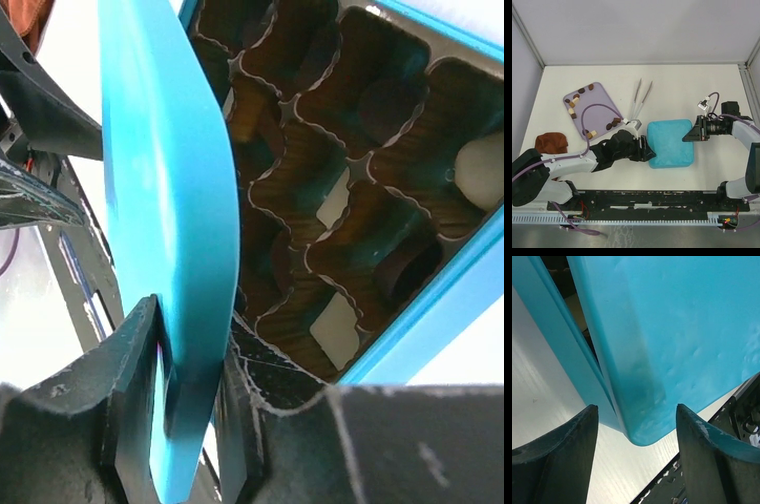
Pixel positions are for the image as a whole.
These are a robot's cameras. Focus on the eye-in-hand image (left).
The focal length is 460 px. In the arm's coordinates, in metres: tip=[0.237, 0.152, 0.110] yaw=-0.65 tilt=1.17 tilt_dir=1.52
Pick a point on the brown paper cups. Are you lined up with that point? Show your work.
Brown paper cups: at (386, 100)
Spot straight below the gripper: (337, 289)
Gap right in the image: about 0.012 m
Gap up in the image: about 0.083 m
Image right, in the arm's axes = (cos(yaw), sin(yaw)) = (cos(-0.65), sin(-0.65)) = (0.796, -0.605)
Image up, in the arm's axes = (-sin(yaw), cos(yaw)) = (0.605, 0.796)
Move = gap right * image right + gap up * image up = 0.012 * (0.796, -0.605) + 0.083 * (0.605, 0.796) = (0.060, 0.059) m
Goal = tip + move = (0.237, 0.152) + (0.060, 0.059) = (0.297, 0.211) m
Distance to move = sqrt(0.060^2 + 0.059^2) = 0.084 m
Lined up (within 0.02 m)? 0.084 >= 0.02, so no
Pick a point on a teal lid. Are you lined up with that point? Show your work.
Teal lid: at (165, 178)
Spot straight below the gripper: (337, 289)
Gap right in the image: about 0.050 m (as if seen from straight overhead; perspective puts the point's pixel left of the landing spot)
Gap up in the image: about 0.032 m
Image right, in the arm's axes = (cos(yaw), sin(yaw)) = (cos(-0.65), sin(-0.65)) = (0.796, -0.605)
Image up, in the arm's axes = (-sin(yaw), cos(yaw)) = (0.605, 0.796)
Move = gap right * image right + gap up * image up = 0.050 * (0.796, -0.605) + 0.032 * (0.605, 0.796) = (0.059, -0.005) m
Goal = tip + move = (0.237, 0.152) + (0.059, -0.005) = (0.296, 0.147) m
Distance to move = sqrt(0.059^2 + (-0.005)^2) = 0.059 m
Lined up (within 0.02 m)? 0.059 >= 0.02, so no
